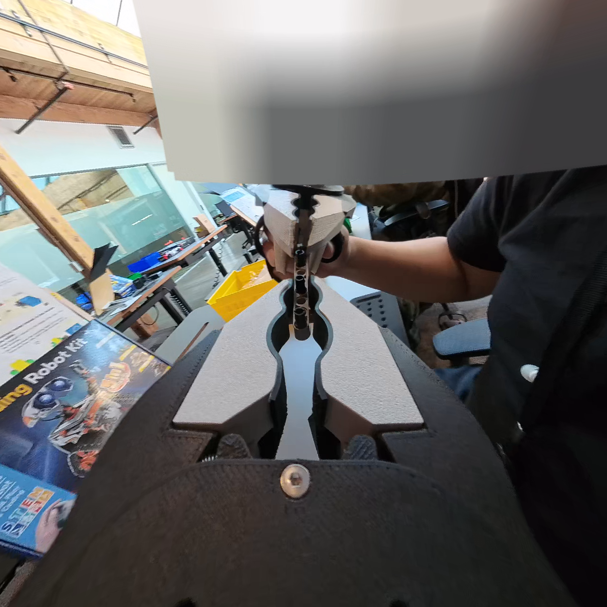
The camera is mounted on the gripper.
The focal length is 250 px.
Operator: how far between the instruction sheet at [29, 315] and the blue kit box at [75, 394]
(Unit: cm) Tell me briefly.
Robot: Approximately 22.2 cm.
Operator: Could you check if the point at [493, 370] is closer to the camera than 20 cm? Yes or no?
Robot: no
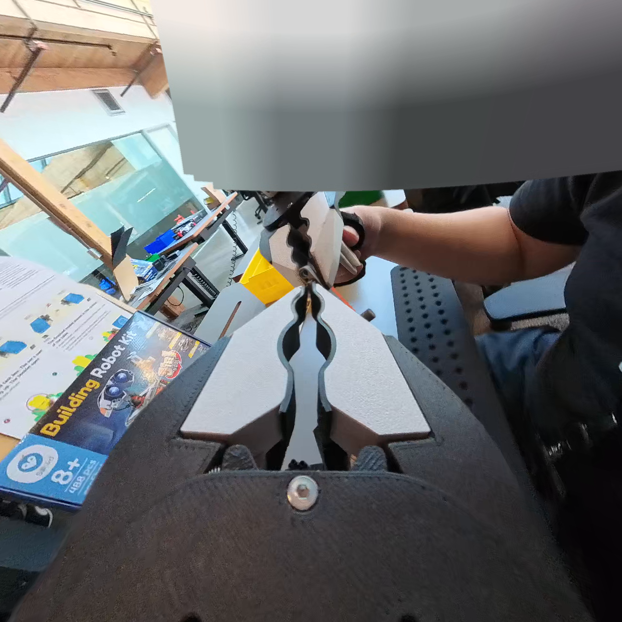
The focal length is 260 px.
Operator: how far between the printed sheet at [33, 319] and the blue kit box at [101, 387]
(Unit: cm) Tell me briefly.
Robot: Approximately 20.3 cm.
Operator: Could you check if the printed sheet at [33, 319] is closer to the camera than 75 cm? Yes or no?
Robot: yes
